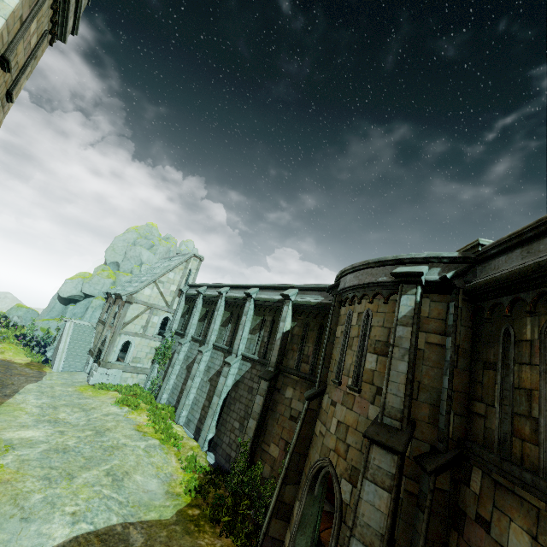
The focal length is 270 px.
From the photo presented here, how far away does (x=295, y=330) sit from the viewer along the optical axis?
48.7ft

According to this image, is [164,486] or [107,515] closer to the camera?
[107,515]

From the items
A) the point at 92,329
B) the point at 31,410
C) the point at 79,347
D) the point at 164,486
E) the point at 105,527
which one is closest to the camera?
the point at 105,527

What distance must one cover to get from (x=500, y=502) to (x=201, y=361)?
17.3 metres

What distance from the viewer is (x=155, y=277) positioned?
25188 mm

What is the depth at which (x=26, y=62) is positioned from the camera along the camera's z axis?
8008 millimetres

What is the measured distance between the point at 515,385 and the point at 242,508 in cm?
1138

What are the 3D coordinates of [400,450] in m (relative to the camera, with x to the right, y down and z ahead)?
(2.91, 4.07, 6.27)

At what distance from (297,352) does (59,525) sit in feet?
33.6

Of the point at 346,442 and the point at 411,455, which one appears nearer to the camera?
the point at 411,455

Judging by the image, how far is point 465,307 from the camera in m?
6.96

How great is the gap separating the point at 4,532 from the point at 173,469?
6495mm

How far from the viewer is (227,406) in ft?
53.0

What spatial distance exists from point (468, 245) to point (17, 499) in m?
15.1

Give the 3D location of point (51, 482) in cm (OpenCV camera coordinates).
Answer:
(-769, 725, 948)

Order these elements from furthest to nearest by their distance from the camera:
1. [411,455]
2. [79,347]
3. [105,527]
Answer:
1. [79,347]
2. [105,527]
3. [411,455]

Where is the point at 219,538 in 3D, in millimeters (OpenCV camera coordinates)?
(-1891, 9248, 9531)

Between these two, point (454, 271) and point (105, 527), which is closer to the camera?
point (454, 271)

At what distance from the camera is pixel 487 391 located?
5887 mm

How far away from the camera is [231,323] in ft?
64.1

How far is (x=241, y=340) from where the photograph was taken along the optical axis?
17.3 m

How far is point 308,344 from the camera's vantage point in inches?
547

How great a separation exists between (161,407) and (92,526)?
11.5 meters
